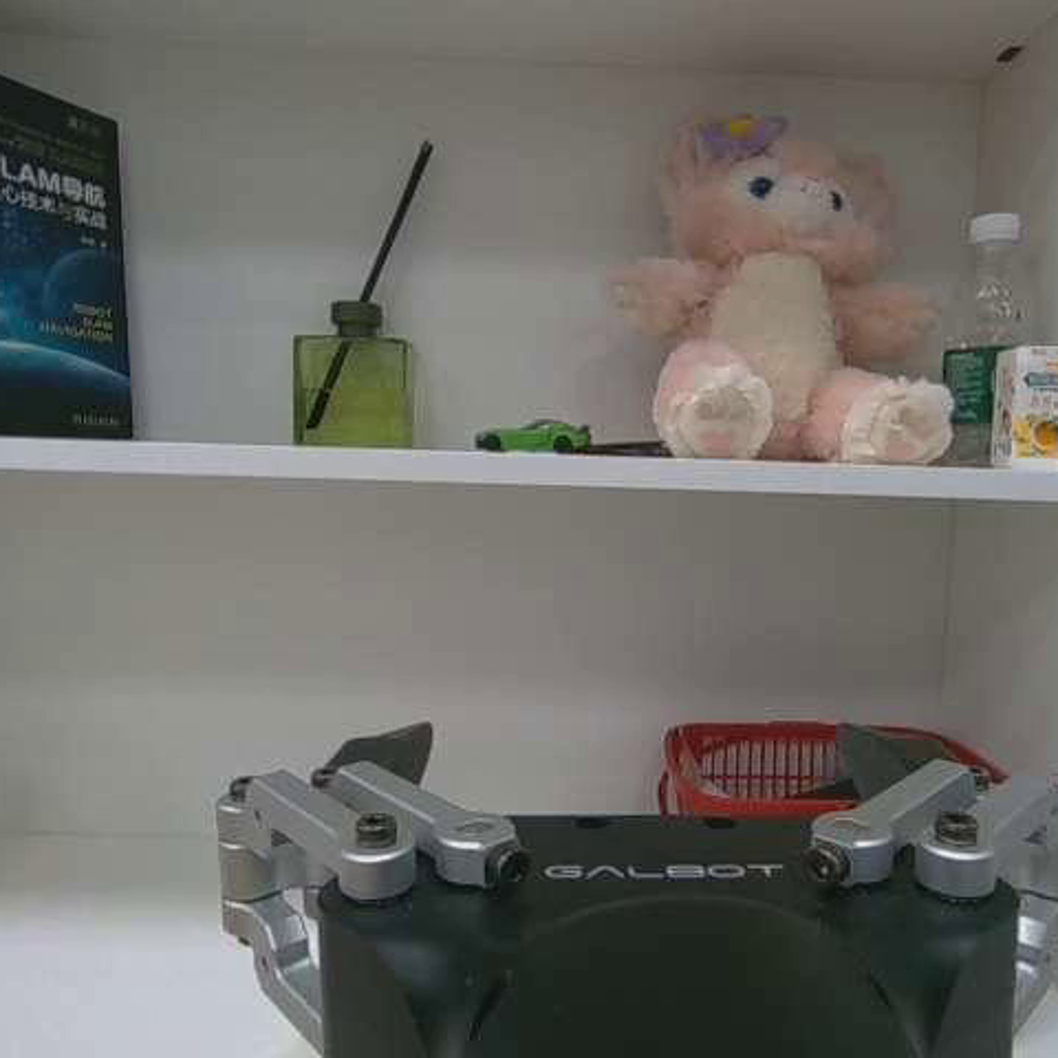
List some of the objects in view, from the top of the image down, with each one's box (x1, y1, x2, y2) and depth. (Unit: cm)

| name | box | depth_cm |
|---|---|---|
| pink plush toy | [615, 117, 952, 465] | 62.1 |
| clear plastic bottle | [943, 214, 1034, 467] | 60.1 |
| green glass bottle | [293, 300, 414, 447] | 69.3 |
| green toy car | [476, 419, 591, 454] | 54.9 |
| red plastic basket | [659, 723, 1007, 818] | 75.9 |

